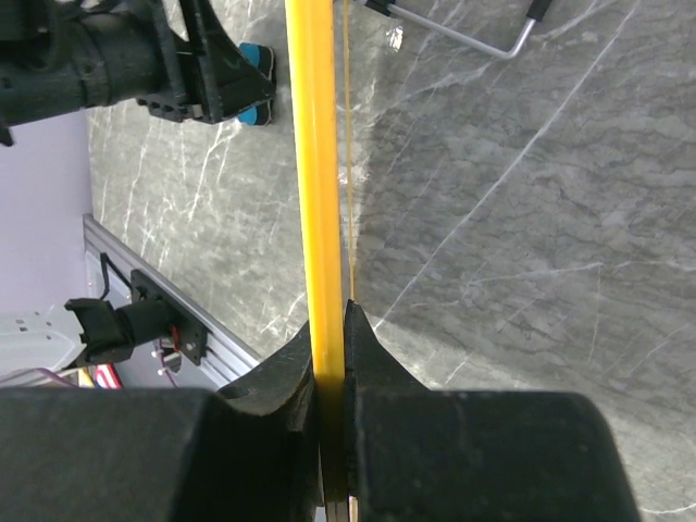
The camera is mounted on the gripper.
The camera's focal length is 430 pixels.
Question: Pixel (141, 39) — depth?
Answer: 292 millimeters

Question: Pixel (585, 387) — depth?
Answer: 289 millimeters

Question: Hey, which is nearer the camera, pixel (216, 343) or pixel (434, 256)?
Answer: pixel (434, 256)

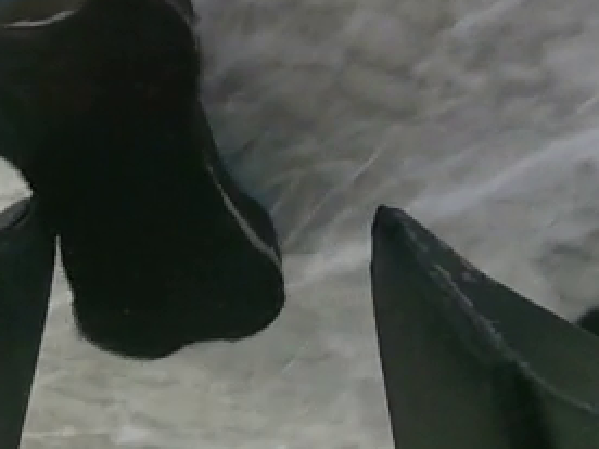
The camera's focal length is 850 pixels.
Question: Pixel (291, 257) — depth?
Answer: 177 millimeters

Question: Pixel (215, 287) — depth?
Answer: 156 millimeters

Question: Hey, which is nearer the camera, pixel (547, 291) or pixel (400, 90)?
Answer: pixel (400, 90)

